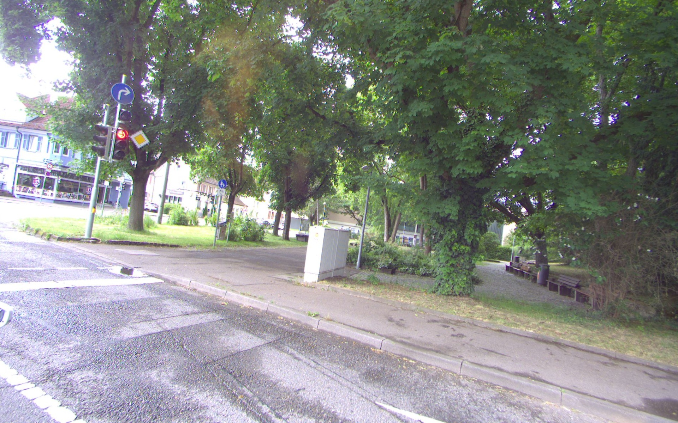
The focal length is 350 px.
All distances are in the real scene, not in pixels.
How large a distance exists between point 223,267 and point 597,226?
8.90 metres

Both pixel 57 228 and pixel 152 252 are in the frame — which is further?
pixel 57 228

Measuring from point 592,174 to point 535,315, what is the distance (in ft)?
10.7

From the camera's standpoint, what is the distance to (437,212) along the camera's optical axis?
7725mm

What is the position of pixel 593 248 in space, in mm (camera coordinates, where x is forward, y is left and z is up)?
(6765, -4905, -517)

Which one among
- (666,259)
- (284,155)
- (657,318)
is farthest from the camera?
(284,155)

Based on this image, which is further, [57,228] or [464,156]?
[57,228]

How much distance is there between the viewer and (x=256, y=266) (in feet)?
35.7

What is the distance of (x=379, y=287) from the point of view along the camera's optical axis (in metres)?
8.62

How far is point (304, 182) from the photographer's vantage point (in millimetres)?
26213

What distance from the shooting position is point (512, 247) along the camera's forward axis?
52.0m

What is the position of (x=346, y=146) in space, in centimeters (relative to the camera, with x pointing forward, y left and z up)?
(976, -16, 201)

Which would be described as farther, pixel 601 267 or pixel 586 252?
pixel 601 267

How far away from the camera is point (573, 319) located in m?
7.80

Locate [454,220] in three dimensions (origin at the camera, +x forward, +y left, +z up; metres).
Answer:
(8.40, -2.75, 0.01)

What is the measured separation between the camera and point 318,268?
8.35 meters

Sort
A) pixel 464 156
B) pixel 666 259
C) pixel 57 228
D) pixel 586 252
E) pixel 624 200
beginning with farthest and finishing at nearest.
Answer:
pixel 57 228, pixel 624 200, pixel 666 259, pixel 586 252, pixel 464 156

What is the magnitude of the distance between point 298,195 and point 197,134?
1328 centimetres

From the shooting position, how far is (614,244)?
302 inches

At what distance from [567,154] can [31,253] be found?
11283 millimetres

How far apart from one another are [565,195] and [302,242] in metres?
23.6

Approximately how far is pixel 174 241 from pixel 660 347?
15.1 metres

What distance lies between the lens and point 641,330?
749 cm
